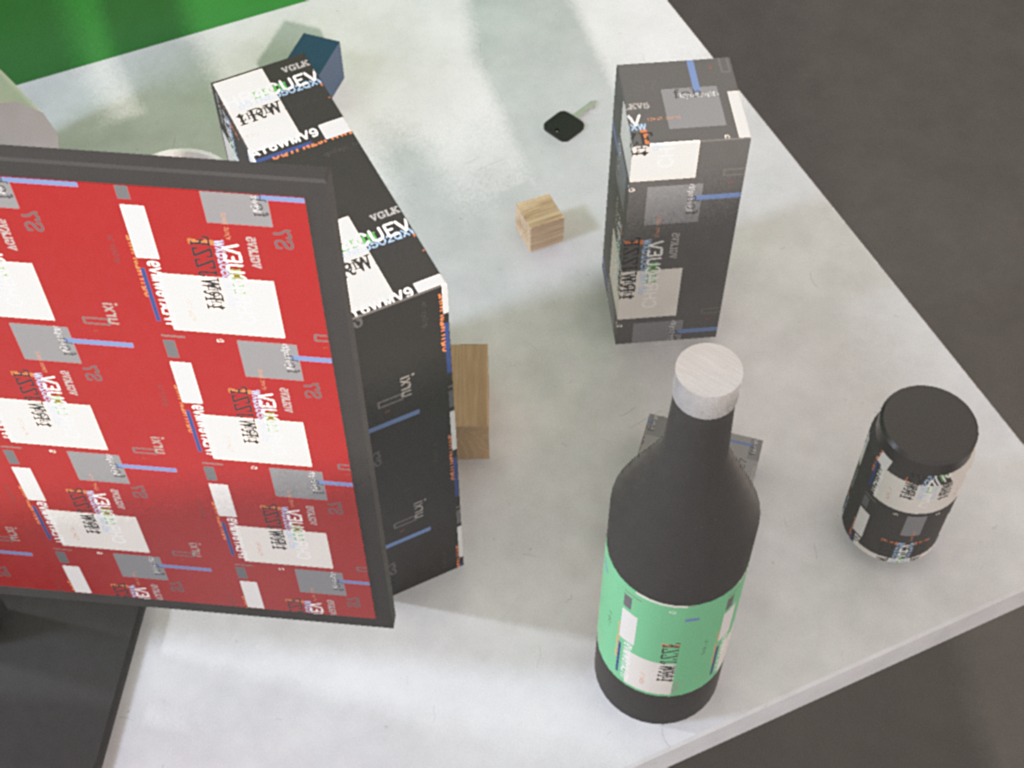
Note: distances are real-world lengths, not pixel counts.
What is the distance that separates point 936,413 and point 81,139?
696 mm

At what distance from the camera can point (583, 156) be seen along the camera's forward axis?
1.145 m

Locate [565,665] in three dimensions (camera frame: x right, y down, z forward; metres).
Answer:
(0.033, 0.172, 0.888)

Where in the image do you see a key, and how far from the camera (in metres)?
(567, 123), 1.162 metres

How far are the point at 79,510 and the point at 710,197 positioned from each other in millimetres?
432

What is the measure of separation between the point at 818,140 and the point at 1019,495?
1.238m

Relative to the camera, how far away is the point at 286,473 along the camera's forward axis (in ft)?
2.209

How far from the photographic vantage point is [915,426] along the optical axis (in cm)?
85.1

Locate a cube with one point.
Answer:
(539,222)

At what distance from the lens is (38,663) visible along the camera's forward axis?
0.879 meters

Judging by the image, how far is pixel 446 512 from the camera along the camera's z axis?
0.869 meters

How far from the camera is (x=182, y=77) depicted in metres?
1.200

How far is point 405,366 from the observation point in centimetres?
74.0

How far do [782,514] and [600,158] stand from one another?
1.123ft

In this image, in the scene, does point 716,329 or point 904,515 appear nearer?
point 904,515

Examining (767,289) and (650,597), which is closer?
(650,597)

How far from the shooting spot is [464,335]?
40.92 inches

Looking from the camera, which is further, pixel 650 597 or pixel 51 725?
pixel 51 725

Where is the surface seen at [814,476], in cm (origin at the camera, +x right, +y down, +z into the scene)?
(20.1, 6.1, 96.8)
